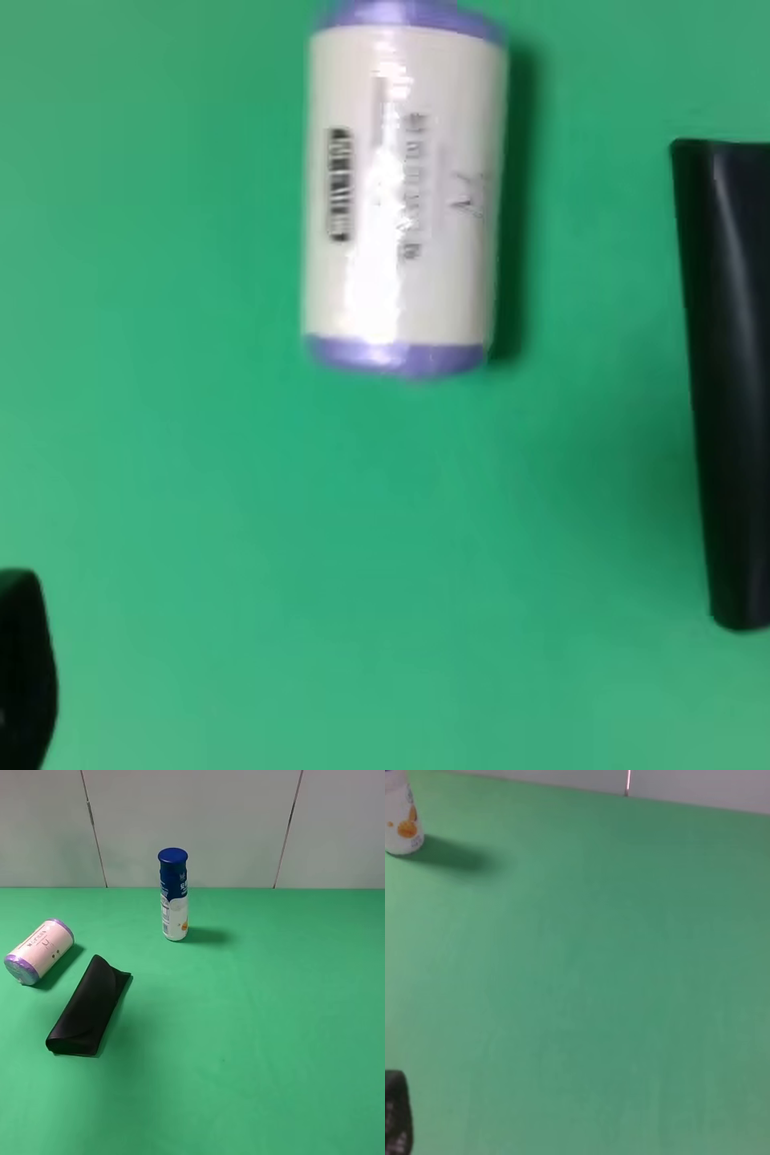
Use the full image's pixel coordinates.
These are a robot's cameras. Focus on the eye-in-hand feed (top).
Q1. What's the distance to pixel (177,265) from the camera position?
[1] 23.1 in [2] 13.6 in
A1. [2] 13.6 in

Q2. Report the depth value at pixel (581,52).
[1] 13.1 in [2] 7.7 in [3] 22.2 in
A2. [1] 13.1 in

Q3. Does pixel (310,437) sit beyond the 20 in mark from the camera?
[1] Yes [2] No
A3. [2] No

Q4. What's the range from the camera to pixel (659,102)?
[1] 6.3 in [2] 13.2 in [3] 27.9 in [4] 3.0 in
A4. [2] 13.2 in

Q5. I'd like the distance from the camera to pixel (719,39).
[1] 24.0 in [2] 7.1 in [3] 13.1 in [4] 3.9 in
A5. [3] 13.1 in

